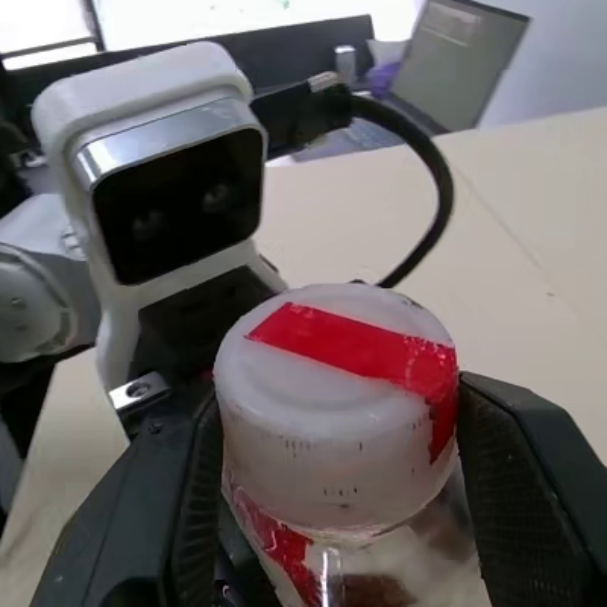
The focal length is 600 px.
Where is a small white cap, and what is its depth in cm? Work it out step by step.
Location: (330, 443)
Edges: (220, 406), (428, 406)
Apparent size = 428 - 220 = 208 px
True size ≈ 3.1 cm
Depth = focal length × true size / apparent size = 600 × 3.1 / 208 = 8.9 cm
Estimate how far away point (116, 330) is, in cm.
16.6
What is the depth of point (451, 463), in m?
0.10
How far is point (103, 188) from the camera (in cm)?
12.3
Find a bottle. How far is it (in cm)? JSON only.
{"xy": [336, 375], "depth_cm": 9.1}
